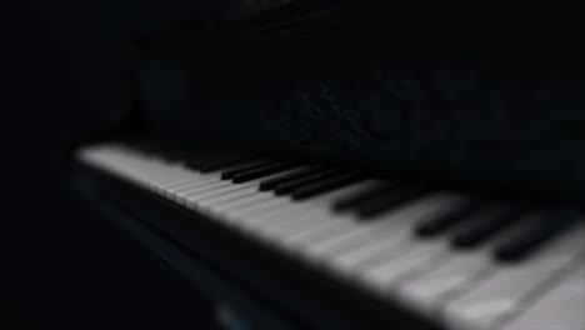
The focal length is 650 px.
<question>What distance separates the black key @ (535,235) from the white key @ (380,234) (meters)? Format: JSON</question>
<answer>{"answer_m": 0.130}</answer>
